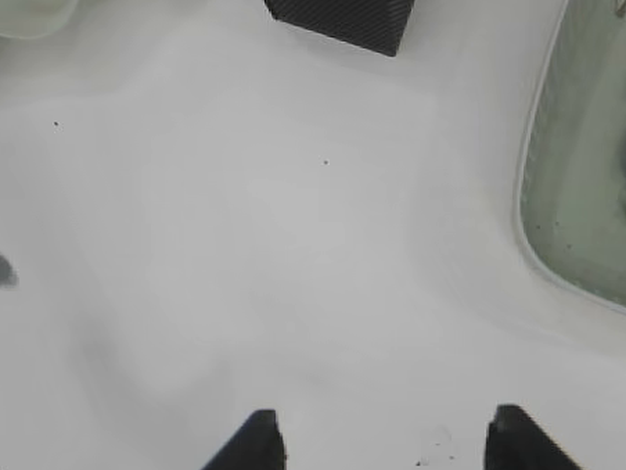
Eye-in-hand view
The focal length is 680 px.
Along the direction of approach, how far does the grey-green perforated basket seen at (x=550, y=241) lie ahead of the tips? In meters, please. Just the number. 0.227
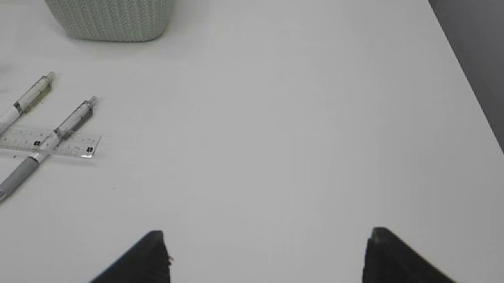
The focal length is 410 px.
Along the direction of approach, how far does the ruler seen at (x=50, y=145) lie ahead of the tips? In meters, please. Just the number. 0.272
